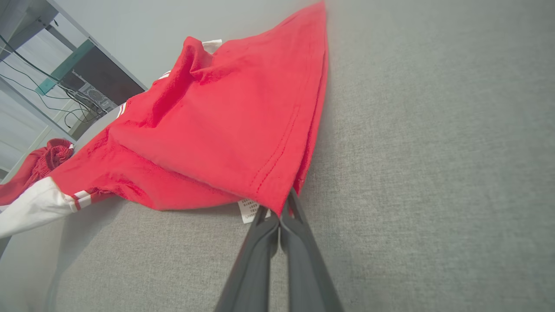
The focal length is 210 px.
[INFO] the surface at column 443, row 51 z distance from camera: 16.2 cm
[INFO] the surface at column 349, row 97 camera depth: 17.5 cm
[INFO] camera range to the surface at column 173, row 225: 19.1 cm
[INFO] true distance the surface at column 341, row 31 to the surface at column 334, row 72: 7.5 cm
